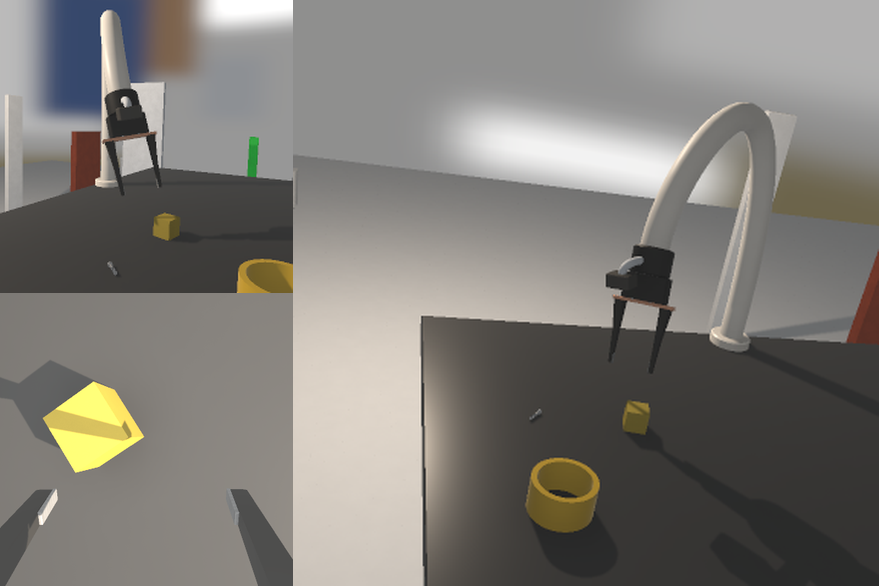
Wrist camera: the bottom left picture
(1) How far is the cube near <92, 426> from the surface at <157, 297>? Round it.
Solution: 0.10 m
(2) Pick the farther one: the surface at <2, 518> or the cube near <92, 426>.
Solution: the surface at <2, 518>
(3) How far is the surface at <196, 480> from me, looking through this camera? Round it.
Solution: 0.22 m
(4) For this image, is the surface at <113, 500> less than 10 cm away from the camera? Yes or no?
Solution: no
